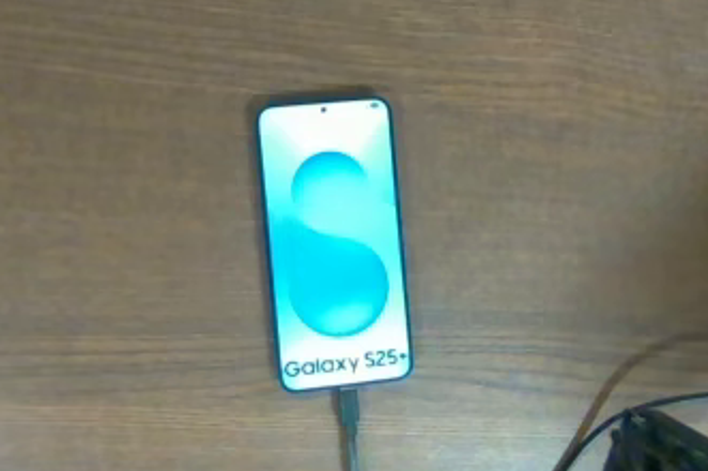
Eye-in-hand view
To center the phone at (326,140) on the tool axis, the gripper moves 1.2 centimeters right and 6.9 centimeters down.
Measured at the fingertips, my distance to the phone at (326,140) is 29.6 centimeters.
